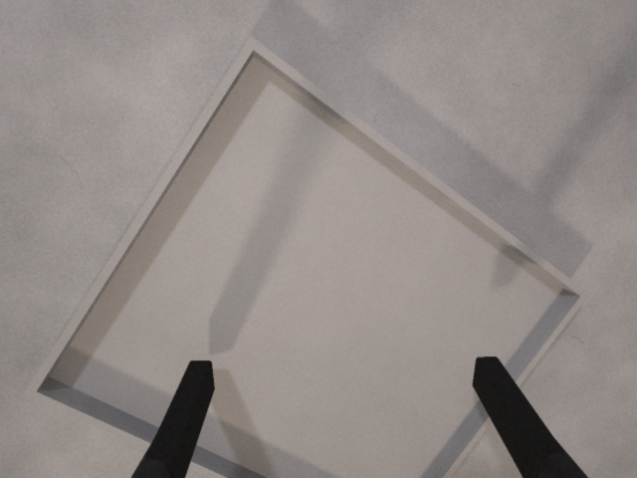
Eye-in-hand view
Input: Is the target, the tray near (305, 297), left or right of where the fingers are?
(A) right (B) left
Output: (B) left
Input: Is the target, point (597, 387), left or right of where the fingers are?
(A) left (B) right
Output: (B) right
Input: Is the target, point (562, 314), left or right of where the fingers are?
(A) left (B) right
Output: (B) right
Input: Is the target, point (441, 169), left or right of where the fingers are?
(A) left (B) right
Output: (B) right
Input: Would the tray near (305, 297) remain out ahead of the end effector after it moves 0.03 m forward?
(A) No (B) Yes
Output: (A) No
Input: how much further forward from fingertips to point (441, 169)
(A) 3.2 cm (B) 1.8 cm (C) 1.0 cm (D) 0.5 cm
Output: (A) 3.2 cm
